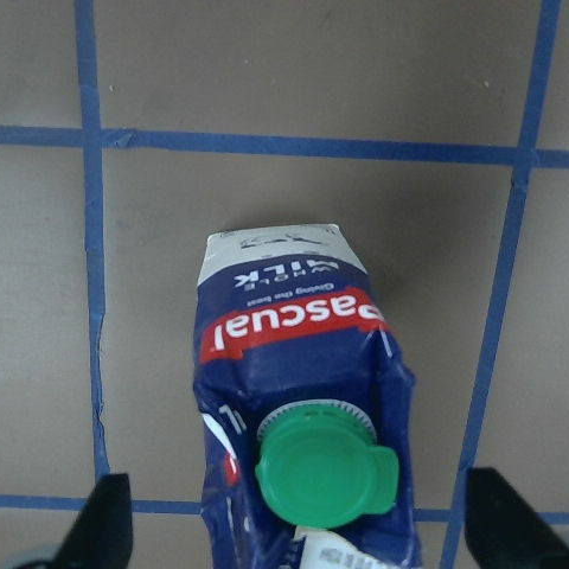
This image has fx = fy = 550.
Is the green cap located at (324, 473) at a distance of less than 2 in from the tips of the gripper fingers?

Yep

